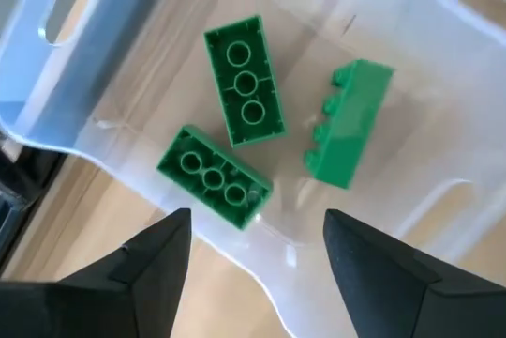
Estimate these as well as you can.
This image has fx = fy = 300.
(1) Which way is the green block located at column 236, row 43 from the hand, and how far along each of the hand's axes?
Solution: Left 10 millimetres, up 64 millimetres, forward 79 millimetres.
